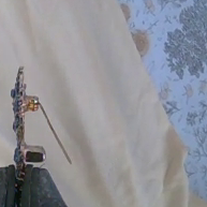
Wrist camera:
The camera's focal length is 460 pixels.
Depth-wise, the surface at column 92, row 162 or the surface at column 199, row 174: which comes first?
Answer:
The surface at column 92, row 162 is closer to the camera.
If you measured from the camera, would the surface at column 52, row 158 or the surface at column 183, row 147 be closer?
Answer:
The surface at column 52, row 158 is closest.
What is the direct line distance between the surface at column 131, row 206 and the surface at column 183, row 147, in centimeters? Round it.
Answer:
Straight line: 11 cm.
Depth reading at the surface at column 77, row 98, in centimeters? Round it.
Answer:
That's 46 cm.
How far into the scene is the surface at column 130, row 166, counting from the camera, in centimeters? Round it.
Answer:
The depth is 50 cm.
